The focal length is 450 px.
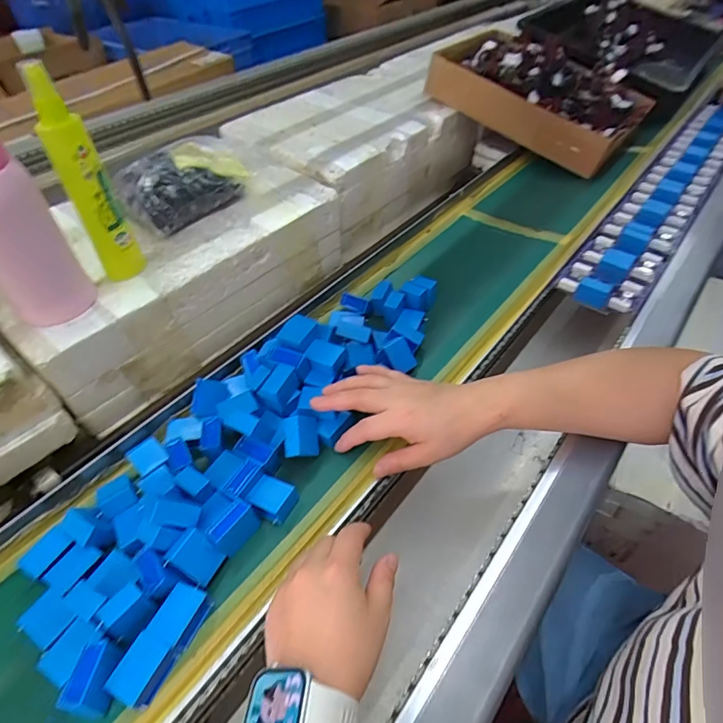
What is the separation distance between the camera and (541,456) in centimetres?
53.3

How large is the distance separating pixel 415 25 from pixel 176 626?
7.102 feet

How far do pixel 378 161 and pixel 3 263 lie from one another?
0.524m

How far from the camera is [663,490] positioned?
61.7cm

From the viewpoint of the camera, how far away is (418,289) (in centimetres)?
53.1

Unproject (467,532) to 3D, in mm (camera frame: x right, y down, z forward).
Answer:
(117, 190, 494)

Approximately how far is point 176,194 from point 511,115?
0.608 metres

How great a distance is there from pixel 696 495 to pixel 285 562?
0.359m

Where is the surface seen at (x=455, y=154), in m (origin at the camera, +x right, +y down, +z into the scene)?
(0.196, -0.431, 0.929)

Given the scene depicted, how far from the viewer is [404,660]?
0.402 meters

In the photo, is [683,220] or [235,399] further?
[683,220]

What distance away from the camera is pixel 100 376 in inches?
19.70

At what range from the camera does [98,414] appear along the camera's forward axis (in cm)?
52.3

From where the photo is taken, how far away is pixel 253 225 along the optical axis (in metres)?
0.605

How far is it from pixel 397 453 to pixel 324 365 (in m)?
0.113

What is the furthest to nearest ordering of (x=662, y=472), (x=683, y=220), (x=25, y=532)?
(x=683, y=220) → (x=662, y=472) → (x=25, y=532)

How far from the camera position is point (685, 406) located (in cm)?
36.4

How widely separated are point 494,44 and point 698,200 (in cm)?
49.9

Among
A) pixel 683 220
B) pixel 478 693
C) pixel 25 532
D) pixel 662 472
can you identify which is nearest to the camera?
pixel 478 693

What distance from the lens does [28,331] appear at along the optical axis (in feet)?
1.525

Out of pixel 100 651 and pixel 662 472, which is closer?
pixel 100 651

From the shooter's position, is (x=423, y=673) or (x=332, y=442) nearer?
(x=423, y=673)

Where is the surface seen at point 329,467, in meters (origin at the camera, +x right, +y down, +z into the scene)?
(-0.029, 0.097, 0.407)
